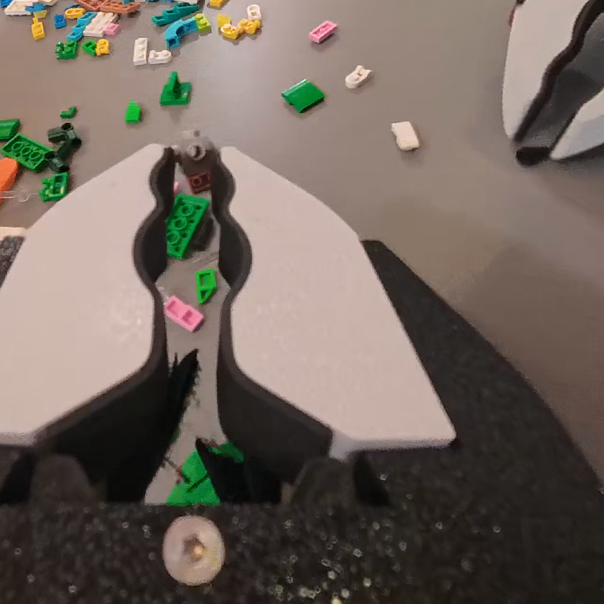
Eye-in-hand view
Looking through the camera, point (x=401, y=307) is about 8.9 cm away.
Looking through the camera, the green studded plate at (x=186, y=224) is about 22.5 cm away.
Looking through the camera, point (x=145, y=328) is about 7.6 cm away.
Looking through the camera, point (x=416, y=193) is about 23.6 cm away.
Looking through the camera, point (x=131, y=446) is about 7.8 cm away.
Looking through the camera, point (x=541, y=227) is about 22.7 cm away.
